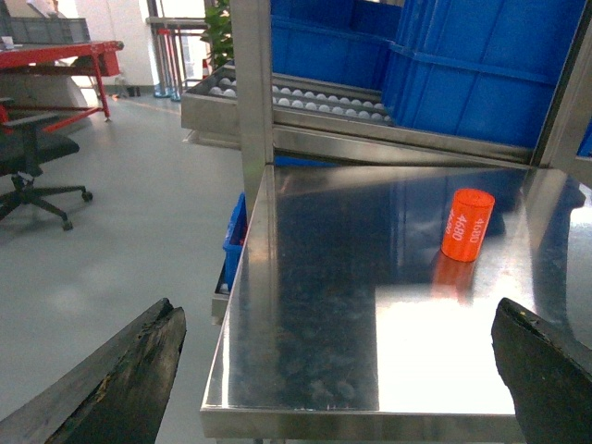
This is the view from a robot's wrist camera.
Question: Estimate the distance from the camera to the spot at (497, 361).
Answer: ~10.3 centimeters

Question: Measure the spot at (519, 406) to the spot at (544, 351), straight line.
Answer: ~2.2 centimeters

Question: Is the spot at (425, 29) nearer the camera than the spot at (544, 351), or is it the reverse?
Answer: The spot at (544, 351)

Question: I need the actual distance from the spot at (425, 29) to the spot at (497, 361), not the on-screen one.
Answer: ~81.7 centimeters

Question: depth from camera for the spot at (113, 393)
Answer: ~7.0 centimeters

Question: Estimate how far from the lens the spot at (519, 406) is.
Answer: ~9.2 centimeters

